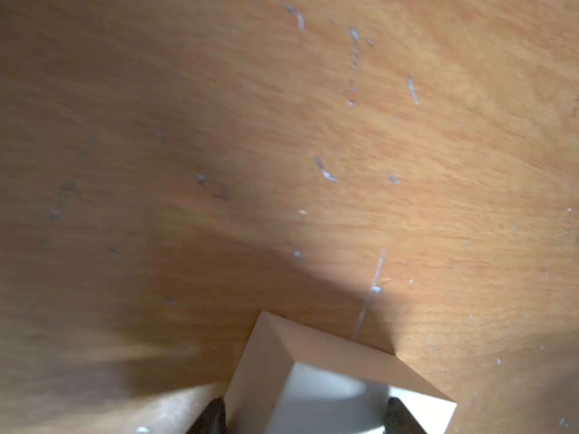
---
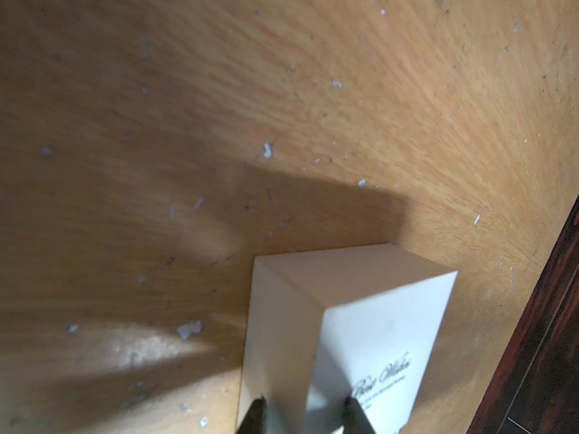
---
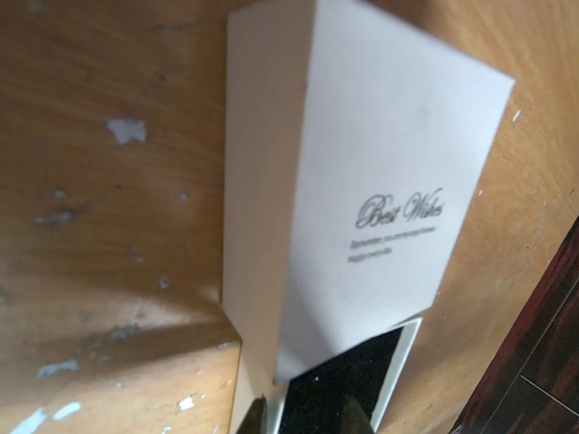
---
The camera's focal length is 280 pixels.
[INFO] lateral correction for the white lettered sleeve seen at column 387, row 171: right
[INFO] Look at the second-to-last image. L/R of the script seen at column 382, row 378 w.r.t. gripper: right
